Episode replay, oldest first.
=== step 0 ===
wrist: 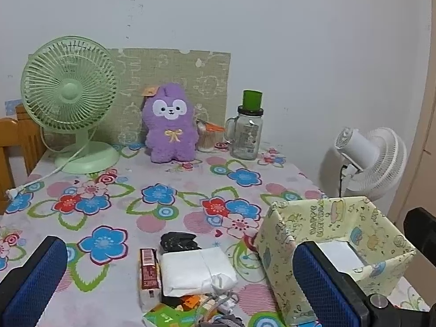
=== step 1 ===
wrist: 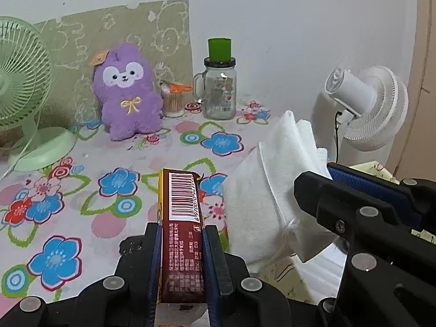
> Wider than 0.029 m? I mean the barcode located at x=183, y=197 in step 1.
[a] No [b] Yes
a
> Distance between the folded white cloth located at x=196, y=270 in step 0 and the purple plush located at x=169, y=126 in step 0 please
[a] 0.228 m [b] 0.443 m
b
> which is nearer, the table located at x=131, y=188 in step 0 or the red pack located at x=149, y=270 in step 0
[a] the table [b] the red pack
b
